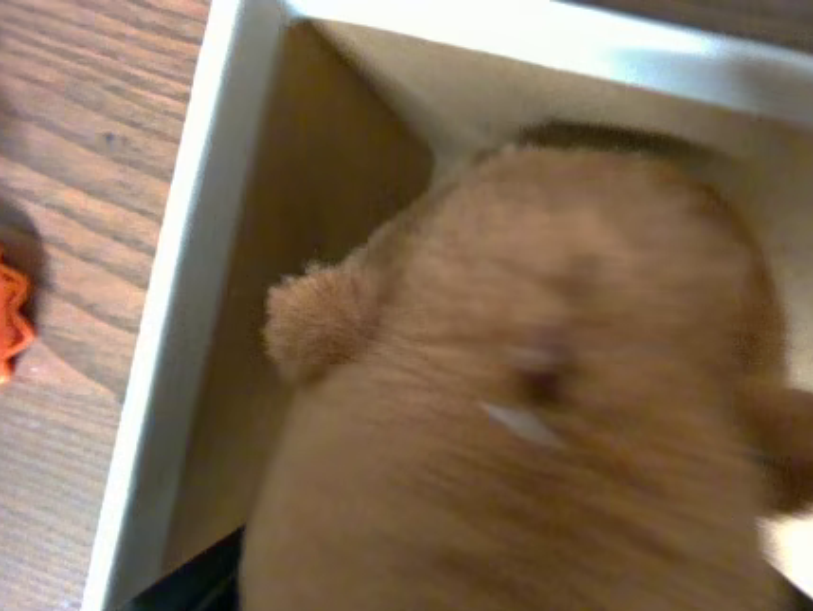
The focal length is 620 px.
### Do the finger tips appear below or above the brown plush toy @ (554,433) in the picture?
below

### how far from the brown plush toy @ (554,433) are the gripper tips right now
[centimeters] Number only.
4.1

